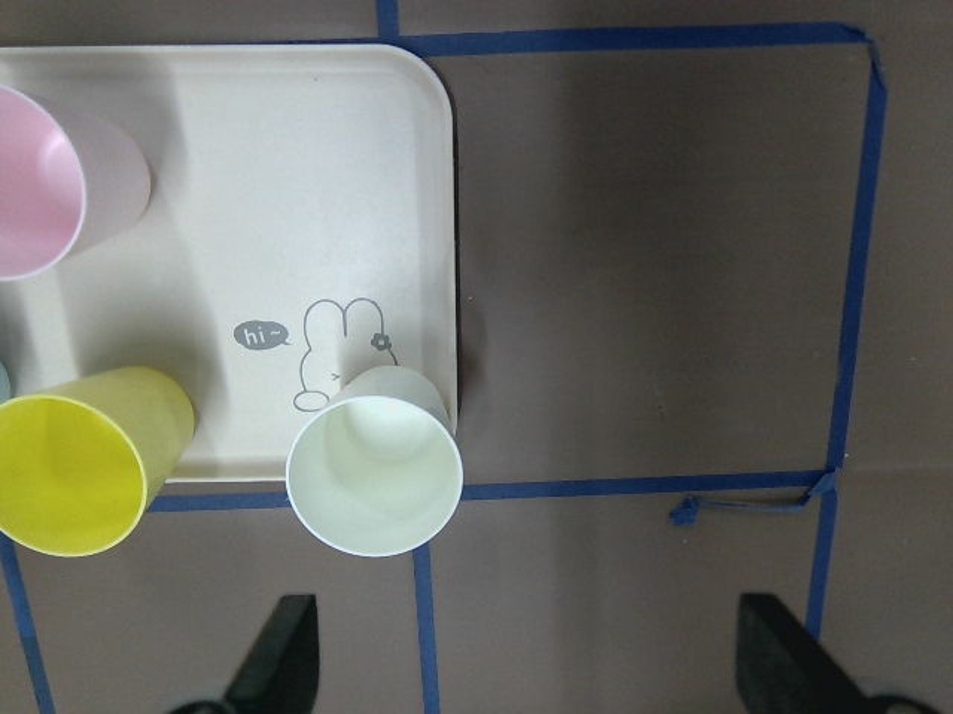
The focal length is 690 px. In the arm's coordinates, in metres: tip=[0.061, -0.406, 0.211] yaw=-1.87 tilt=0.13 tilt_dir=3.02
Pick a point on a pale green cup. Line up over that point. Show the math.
Pale green cup: pixel (371, 470)
Spot straight below the gripper: (495, 370)
Offset right in the picture ≈ -0.068 m
Offset up in the picture ≈ -0.049 m
Picture right, in the arm's axes = (cos(yaw), sin(yaw)) = (cos(-1.87), sin(-1.87)) = (-0.295, -0.956)
Picture up, in the arm's axes = (-sin(yaw), cos(yaw)) = (0.956, -0.295)
Move = offset right × picture right + offset up × picture up = -0.068 × (-0.295, -0.956) + (-0.049) × (0.956, -0.295) = (-0.027, 0.079) m
New position = tip + move = (0.061, -0.406) + (-0.027, 0.079) = (0.034, -0.327) m
Distance to move = √((-0.027)² + 0.079²) = 0.083 m
Lined up before the move (within 0.02 m)? 0.083 ≥ 0.02, so no
